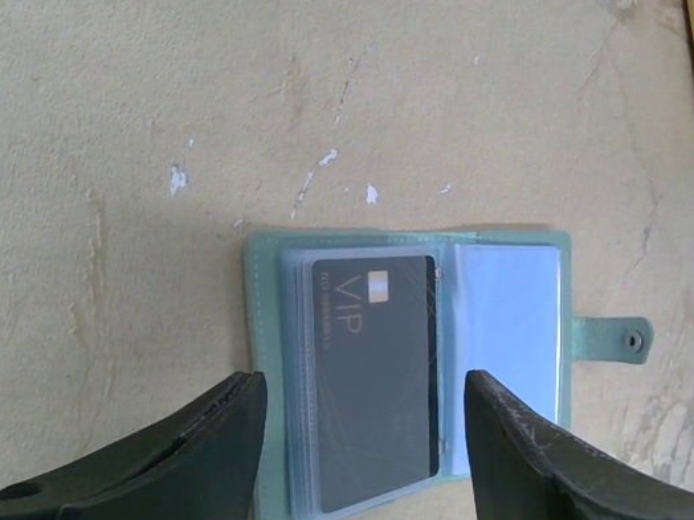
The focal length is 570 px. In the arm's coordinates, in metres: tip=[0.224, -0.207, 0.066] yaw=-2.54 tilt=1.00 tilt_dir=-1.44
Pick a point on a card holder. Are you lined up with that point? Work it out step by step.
Card holder: pixel (452, 299)
Where the gripper would land if lowered straight down: (291, 368)
Error right in the picture ≈ 0.070 m
Error up in the picture ≈ 0.022 m
Picture right, in the arm's axes = (cos(yaw), sin(yaw)) = (cos(-2.54), sin(-2.54)) = (-0.824, -0.566)
Picture up, in the arm's axes = (-sin(yaw), cos(yaw)) = (0.566, -0.824)
Move = error right × picture right + error up × picture up = 0.070 × (-0.824, -0.566) + 0.022 × (0.566, -0.824) = (-0.045, -0.058) m
Goal = tip + move = (0.224, -0.207) + (-0.045, -0.058) = (0.179, -0.265) m
Distance to move = √((-0.045)² + (-0.058)²) = 0.073 m
Lined up (within 0.02 m)? 0.073 ≥ 0.02, so no
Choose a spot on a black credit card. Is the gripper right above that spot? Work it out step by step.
Black credit card: pixel (374, 293)
Where the gripper would land if lowered straight down: (291, 368)
Error right in the picture ≈ 0.031 m
Error up in the picture ≈ 0.025 m
Picture right, in the arm's axes = (cos(yaw), sin(yaw)) = (cos(-2.54), sin(-2.54)) = (-0.824, -0.566)
Picture up, in the arm's axes = (-sin(yaw), cos(yaw)) = (0.566, -0.824)
Move = error right × picture right + error up × picture up = 0.031 × (-0.824, -0.566) + 0.025 × (0.566, -0.824) = (-0.011, -0.038) m
Goal = tip + move = (0.224, -0.207) + (-0.011, -0.038) = (0.213, -0.245) m
Distance to move = √((-0.011)² + (-0.038)²) = 0.040 m
Lined up (within 0.02 m)? 0.040 ≥ 0.02, so no
